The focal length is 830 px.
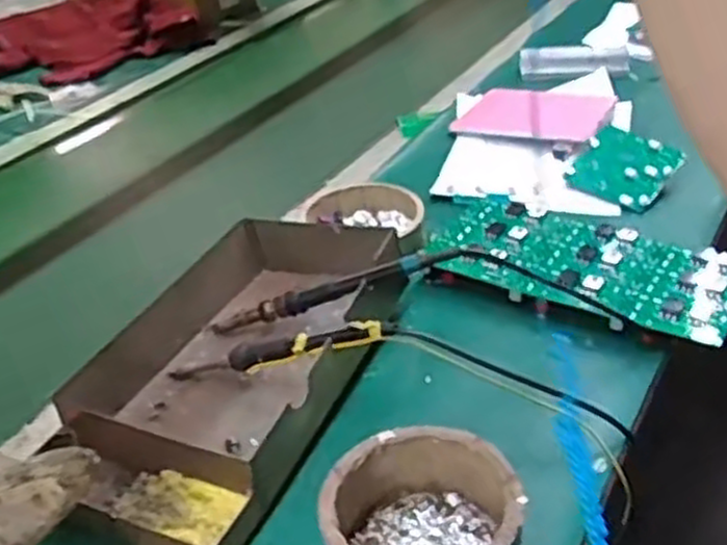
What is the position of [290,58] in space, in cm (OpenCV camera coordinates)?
(-14.5, -43.4, 173.2)

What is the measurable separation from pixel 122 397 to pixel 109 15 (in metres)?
1.005

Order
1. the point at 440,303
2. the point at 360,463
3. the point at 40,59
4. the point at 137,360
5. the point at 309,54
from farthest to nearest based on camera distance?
the point at 309,54 → the point at 40,59 → the point at 440,303 → the point at 137,360 → the point at 360,463

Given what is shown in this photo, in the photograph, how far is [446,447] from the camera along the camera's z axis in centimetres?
54.5

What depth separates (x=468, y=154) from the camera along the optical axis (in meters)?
1.022

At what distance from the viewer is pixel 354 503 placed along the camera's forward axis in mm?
548

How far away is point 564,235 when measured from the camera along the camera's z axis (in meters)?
0.799

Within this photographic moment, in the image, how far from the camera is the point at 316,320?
0.738 m

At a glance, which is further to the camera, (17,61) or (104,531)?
(17,61)

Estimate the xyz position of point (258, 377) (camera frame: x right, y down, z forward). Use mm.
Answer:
(-86, 87, 691)

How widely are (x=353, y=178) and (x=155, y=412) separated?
43.6cm

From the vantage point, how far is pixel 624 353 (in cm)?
68.7

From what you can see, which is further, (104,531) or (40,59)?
(40,59)

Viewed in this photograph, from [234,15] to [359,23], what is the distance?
1.377 feet

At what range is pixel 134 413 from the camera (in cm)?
67.0

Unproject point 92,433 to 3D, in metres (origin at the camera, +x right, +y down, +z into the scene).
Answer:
(-0.189, 0.113, 0.598)

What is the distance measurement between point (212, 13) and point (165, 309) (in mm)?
1011

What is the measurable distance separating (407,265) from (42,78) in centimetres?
93.5

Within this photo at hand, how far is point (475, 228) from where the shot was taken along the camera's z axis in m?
0.822

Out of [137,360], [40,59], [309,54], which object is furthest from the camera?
[309,54]

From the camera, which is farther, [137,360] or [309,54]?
[309,54]

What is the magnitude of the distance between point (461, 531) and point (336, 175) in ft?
1.915

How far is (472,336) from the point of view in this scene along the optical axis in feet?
2.464
